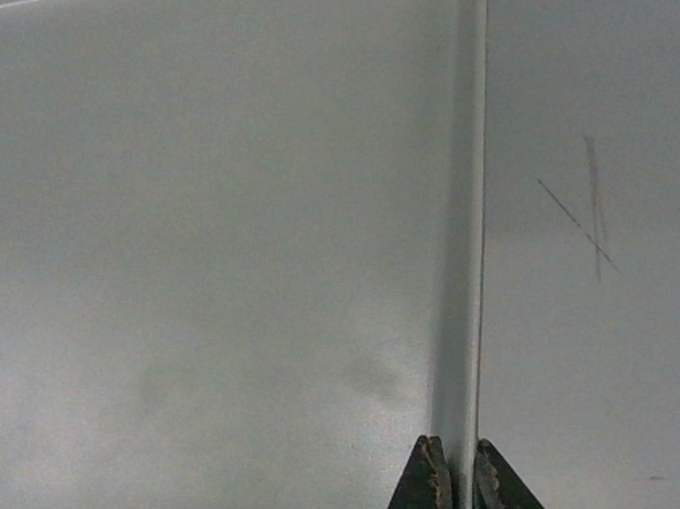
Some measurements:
Question: Distance between the spot at (200, 446) and the spot at (276, 58) please
Give it in centimeters.
Answer: approx 9.8cm

Question: Note to self: check how much farther the spot at (276, 58) is from the camera than the spot at (306, 429). Give it in centimeters.
Answer: By about 5.4cm.

Question: Measure how far the spot at (52, 49) and the spot at (124, 76) are from each other. Give it in centimeters.
Answer: The distance is about 3.1cm.

